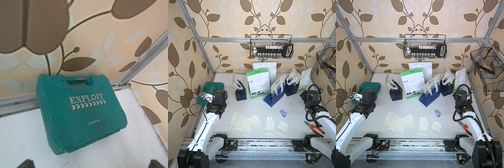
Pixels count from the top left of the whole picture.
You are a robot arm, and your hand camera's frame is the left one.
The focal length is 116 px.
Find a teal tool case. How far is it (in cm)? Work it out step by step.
Pixel: (80, 114)
Edges: (74, 76), (90, 143)
Size in the image = √((90 − 74)² + (143 − 76)²) = 69 px
True size ≈ 19.3 cm
Depth = focal length × true size ÷ size in the image = 116 × 19.3 ÷ 69 = 32.4 cm
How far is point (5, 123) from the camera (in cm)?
25.9
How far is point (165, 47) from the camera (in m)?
0.452
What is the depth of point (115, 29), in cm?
29.0
